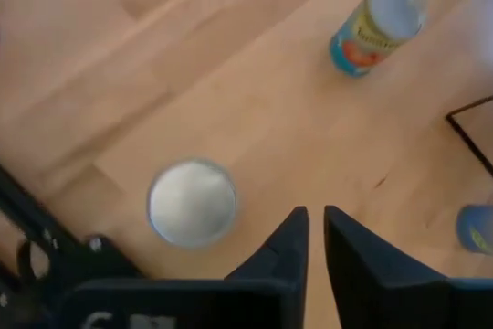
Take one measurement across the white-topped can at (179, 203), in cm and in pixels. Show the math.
Actual size ≈ 6.6 cm
Edges: (148, 203), (236, 203)
Size in the image = 236 − 148 = 88 px
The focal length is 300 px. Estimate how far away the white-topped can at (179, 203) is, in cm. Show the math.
Depth = focal length × actual size / size in the image = 300 × 6.6 / 88 = 22.5 cm
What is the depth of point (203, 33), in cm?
33.8
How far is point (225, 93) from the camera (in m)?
0.339
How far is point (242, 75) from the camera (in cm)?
34.7
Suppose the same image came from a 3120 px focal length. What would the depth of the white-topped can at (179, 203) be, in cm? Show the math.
Depth = focal length × actual size / size in the image = 3120 × 6.6 / 88 = 234.0 cm
